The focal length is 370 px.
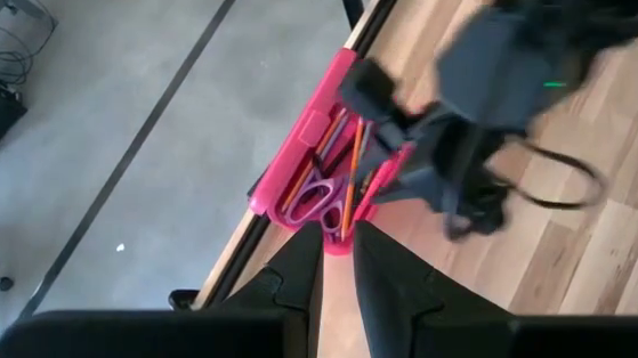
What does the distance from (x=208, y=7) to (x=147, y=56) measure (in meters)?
0.435

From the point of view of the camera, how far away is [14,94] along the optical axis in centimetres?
217.1

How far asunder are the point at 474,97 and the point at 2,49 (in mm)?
3258

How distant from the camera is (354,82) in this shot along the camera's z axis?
303 millimetres

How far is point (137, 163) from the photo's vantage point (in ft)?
5.837

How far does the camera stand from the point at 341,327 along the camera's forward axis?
472 mm

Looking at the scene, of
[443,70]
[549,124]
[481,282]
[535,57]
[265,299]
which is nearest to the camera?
[265,299]

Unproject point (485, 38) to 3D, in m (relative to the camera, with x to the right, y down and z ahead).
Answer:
(0.094, -0.079, 0.209)

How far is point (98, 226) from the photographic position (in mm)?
1724

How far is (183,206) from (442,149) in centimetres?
151.3

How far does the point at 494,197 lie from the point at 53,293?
200.0 cm

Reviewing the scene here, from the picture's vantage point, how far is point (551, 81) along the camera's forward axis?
20.1cm

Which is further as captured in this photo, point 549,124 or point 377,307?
point 549,124

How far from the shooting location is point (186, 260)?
1.519m

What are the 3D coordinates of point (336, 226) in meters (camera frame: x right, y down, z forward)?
(0.023, 0.065, 0.509)

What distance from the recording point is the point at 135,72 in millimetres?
2009

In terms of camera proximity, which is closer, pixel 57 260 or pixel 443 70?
pixel 443 70

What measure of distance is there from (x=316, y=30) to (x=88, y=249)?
1.484 meters

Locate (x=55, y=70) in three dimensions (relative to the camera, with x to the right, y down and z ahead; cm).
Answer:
(-165.1, -68.2, 224.0)

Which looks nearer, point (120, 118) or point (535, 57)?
point (535, 57)

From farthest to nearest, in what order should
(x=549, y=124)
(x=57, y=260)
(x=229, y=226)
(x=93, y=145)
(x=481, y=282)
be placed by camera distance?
(x=93, y=145)
(x=57, y=260)
(x=229, y=226)
(x=549, y=124)
(x=481, y=282)

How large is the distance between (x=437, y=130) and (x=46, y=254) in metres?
2.096

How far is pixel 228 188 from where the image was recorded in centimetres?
157.2
